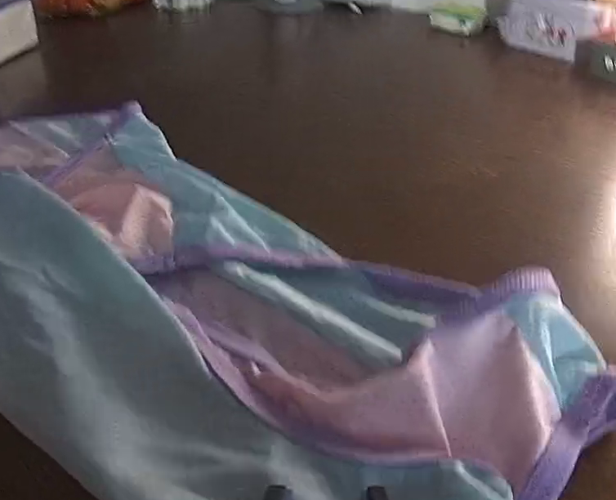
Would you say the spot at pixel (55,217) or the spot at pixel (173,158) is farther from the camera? spot at pixel (173,158)
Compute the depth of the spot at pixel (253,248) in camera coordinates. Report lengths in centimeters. 27.8
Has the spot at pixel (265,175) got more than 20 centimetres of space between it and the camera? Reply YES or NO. YES
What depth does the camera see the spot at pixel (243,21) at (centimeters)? 68.3
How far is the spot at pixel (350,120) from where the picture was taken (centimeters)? 42.1
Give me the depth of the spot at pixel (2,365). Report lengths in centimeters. 22.3
